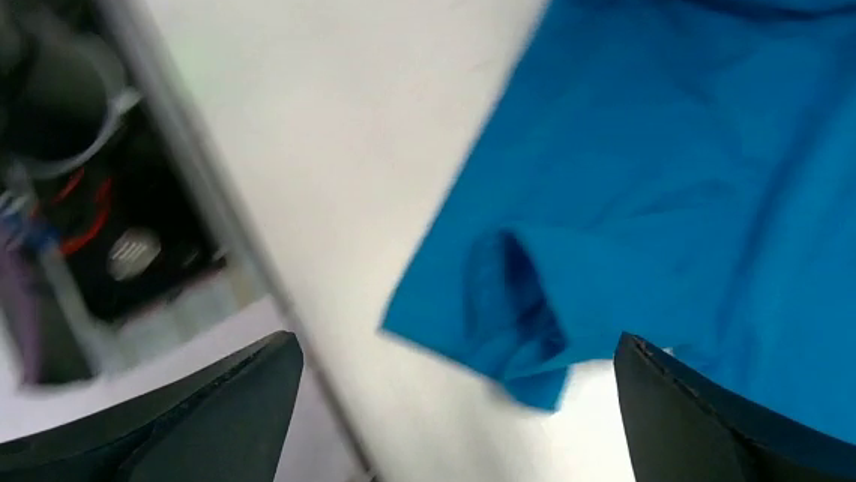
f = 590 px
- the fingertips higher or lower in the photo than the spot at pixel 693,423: Higher
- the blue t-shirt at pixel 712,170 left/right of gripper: Right
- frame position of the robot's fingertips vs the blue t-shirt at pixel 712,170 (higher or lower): Lower
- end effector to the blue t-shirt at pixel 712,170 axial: 12.5 centimeters
